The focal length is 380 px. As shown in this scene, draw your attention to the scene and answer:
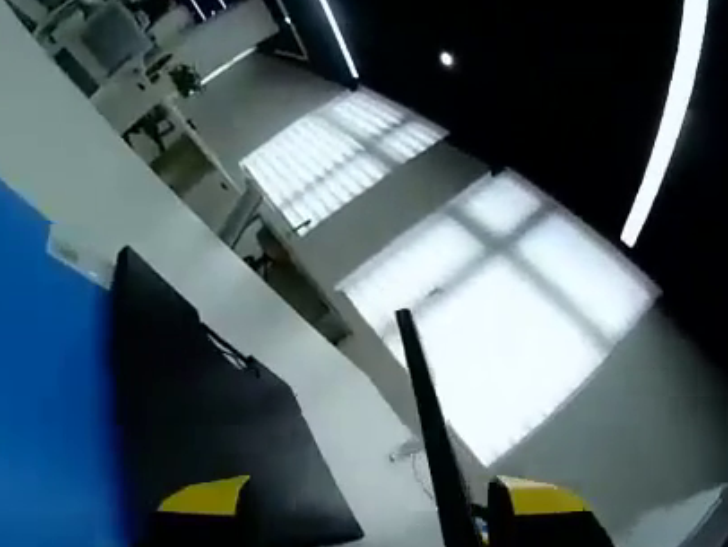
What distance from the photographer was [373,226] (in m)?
2.654

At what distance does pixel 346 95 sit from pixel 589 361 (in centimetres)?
305.3

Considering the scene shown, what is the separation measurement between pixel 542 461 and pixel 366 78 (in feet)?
12.273

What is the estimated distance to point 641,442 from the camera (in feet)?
5.842

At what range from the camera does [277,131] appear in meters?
3.287

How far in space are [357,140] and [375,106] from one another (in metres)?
0.473

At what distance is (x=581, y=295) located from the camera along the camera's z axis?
2230 mm

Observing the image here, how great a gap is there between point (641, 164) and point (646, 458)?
1916 millimetres

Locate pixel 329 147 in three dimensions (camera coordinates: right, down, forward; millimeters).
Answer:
(-302, -1074, 3110)

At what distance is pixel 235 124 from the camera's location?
11.252 feet

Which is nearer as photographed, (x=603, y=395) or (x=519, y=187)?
(x=603, y=395)

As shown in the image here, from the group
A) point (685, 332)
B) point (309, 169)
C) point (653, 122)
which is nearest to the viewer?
point (653, 122)

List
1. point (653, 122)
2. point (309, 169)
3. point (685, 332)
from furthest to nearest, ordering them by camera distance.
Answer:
point (309, 169) → point (685, 332) → point (653, 122)

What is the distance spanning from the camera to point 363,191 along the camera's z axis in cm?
282.1

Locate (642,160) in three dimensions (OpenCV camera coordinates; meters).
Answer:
(1.747, -0.765, 1.846)

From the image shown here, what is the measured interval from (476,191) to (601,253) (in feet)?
3.389

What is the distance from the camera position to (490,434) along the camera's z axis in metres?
1.964

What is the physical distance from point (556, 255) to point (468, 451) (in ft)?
4.667

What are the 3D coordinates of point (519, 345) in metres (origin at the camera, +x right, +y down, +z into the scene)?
(0.952, 0.430, 2.158)

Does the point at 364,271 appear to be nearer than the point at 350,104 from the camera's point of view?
Yes

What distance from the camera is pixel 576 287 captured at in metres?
2.255

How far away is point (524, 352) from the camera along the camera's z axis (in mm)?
2136

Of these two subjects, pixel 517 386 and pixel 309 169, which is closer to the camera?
pixel 517 386
